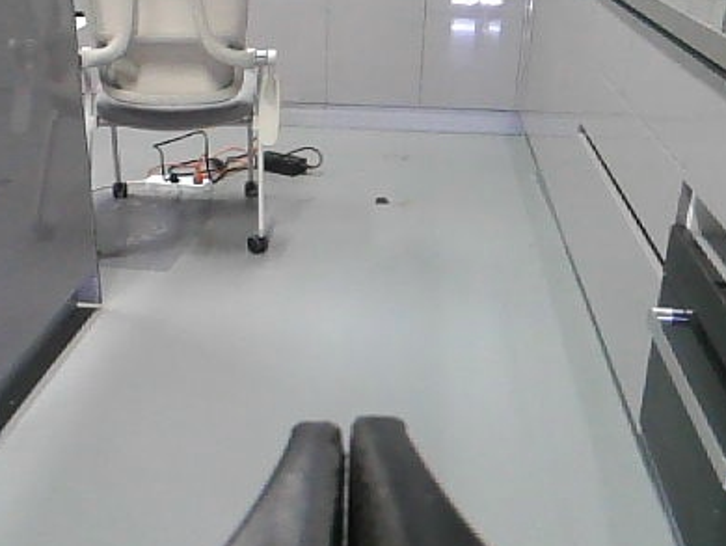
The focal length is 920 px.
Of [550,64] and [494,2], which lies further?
[494,2]

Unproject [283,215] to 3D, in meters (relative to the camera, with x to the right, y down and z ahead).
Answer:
(-0.257, -0.187, 2.968)

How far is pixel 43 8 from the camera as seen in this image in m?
1.887

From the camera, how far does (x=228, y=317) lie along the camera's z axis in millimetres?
2265

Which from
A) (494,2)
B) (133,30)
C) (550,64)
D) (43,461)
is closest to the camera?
(43,461)

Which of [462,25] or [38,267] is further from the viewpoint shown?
[462,25]

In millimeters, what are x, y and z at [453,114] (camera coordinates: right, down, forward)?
(397, -698, 4061)

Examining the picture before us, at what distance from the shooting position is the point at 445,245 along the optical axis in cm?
276.6

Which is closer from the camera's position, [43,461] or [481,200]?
[43,461]

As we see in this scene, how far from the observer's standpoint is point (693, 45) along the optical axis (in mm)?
1348

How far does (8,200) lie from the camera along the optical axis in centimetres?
176.3

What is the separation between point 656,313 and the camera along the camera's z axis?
1.458 m

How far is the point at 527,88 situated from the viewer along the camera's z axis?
12.398 feet

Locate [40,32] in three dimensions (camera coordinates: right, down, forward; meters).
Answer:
(-0.660, -0.491, 1.871)

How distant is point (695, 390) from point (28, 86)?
4.469 feet

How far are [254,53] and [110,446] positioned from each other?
1.174m

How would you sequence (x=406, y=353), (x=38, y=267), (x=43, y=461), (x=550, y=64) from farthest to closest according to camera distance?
(x=550, y=64) > (x=406, y=353) > (x=38, y=267) > (x=43, y=461)

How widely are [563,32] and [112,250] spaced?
1489mm

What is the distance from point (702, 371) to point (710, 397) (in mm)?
71

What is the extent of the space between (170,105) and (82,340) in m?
0.727

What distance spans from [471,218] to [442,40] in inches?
49.34

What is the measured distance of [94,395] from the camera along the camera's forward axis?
6.267 ft

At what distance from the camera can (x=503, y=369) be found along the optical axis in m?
2.064
